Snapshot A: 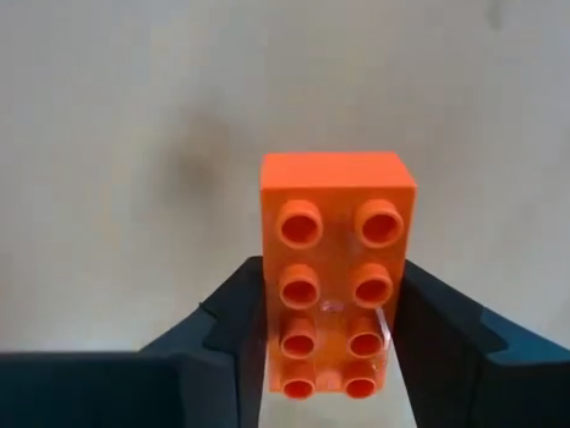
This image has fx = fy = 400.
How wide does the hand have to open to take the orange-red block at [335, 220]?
about 0.030 m
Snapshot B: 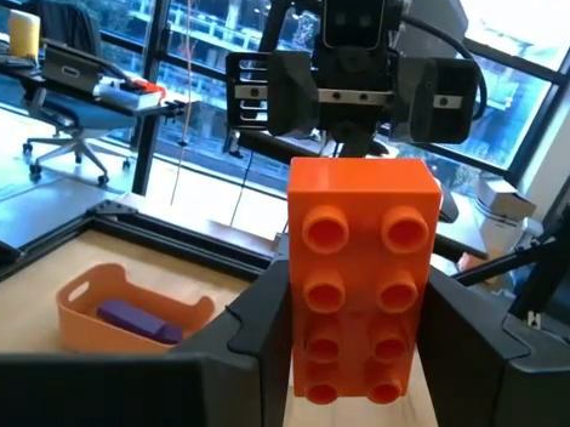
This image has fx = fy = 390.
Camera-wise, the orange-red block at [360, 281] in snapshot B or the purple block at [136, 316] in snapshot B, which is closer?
the orange-red block
